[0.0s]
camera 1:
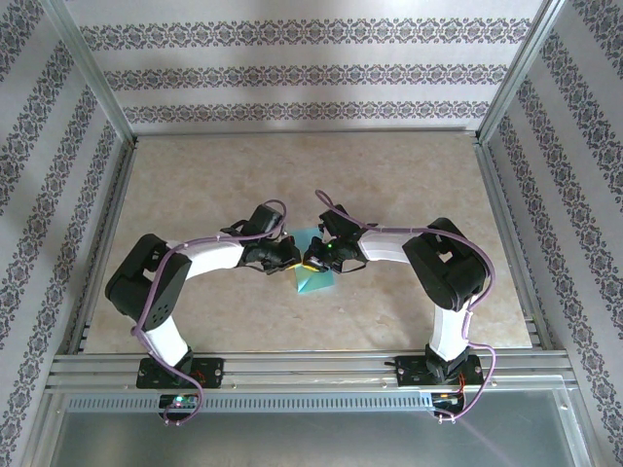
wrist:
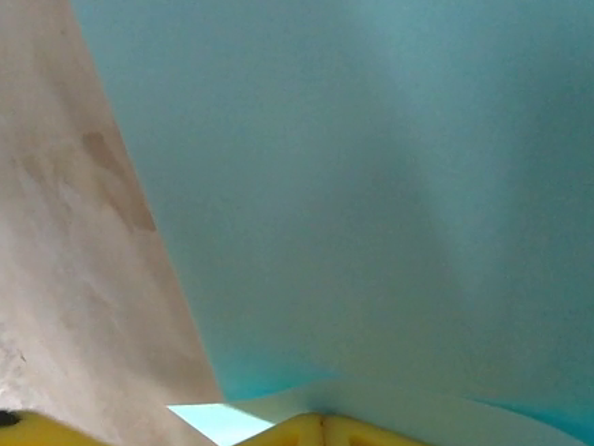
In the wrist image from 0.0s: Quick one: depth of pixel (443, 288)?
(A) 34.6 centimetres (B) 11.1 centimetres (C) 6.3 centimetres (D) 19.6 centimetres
(C) 6.3 centimetres
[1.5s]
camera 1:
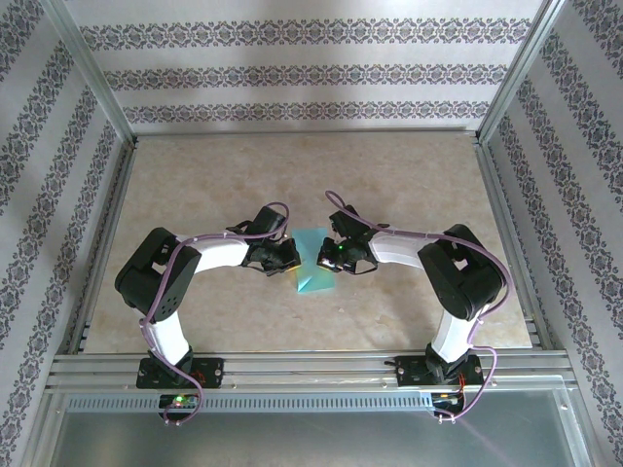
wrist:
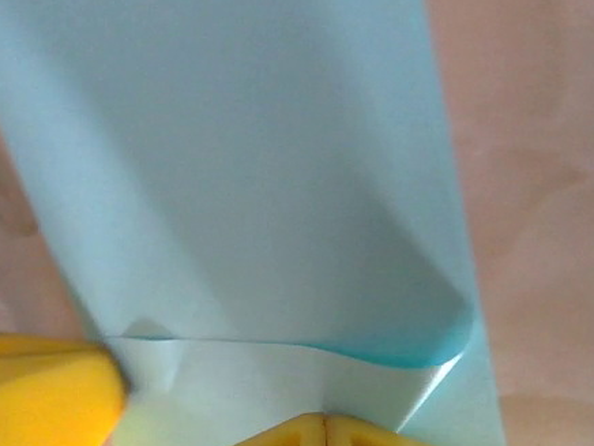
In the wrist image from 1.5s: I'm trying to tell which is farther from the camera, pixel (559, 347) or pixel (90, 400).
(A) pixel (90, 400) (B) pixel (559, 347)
(A) pixel (90, 400)
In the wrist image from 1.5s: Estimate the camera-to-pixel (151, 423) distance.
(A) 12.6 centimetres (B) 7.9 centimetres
(A) 12.6 centimetres
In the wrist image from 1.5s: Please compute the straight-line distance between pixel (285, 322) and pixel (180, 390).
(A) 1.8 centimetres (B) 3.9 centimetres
(B) 3.9 centimetres
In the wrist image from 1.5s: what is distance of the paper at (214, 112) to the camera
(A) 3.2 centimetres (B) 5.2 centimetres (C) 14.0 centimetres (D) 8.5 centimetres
(D) 8.5 centimetres
